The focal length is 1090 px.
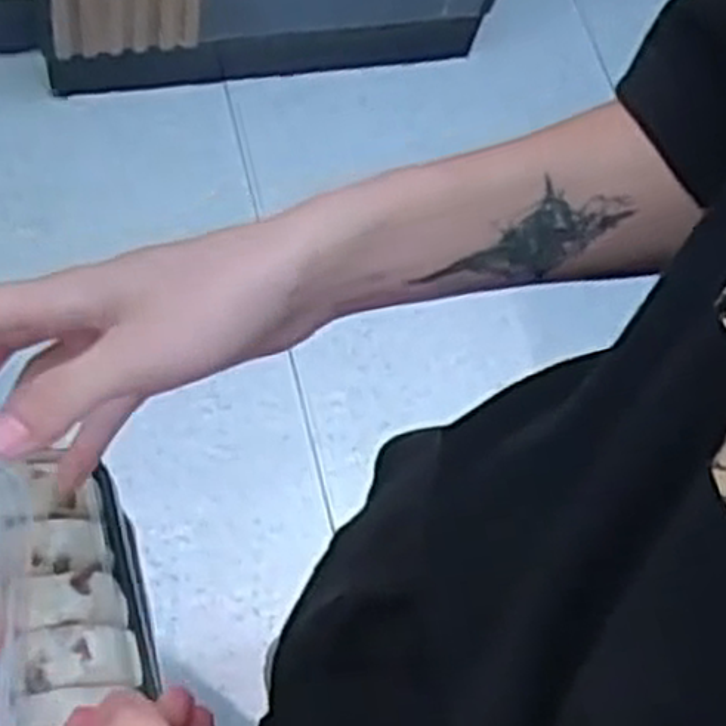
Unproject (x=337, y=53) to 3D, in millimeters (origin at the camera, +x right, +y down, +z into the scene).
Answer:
(-41, -449, 1610)

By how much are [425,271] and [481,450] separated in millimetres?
65

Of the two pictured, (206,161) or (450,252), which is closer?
(450,252)

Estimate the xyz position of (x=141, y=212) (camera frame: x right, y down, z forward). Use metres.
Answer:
(-0.319, -0.215, 1.537)

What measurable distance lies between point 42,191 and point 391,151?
20.39 inches

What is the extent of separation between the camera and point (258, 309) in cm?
35.0

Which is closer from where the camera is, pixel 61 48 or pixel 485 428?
pixel 485 428

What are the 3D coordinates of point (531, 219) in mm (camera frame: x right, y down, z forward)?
(57, -50, 389)

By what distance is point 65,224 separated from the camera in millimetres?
1477

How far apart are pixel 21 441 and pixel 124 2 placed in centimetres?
122.3

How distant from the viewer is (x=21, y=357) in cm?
40.9

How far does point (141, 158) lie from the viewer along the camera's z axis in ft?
5.029

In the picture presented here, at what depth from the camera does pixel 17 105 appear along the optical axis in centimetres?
149.0

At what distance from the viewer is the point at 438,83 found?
1671 mm

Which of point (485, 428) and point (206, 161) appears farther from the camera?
point (206, 161)

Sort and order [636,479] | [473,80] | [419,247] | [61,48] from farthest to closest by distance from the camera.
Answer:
1. [473,80]
2. [61,48]
3. [419,247]
4. [636,479]

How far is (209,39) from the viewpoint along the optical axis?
4.971 ft

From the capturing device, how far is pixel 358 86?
1632 millimetres

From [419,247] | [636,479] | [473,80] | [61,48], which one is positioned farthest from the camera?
[473,80]

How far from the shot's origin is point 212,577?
4.183 feet

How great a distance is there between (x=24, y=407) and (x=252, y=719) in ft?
3.096

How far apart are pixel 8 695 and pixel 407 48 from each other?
4.438ft

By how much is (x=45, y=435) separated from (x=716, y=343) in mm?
193
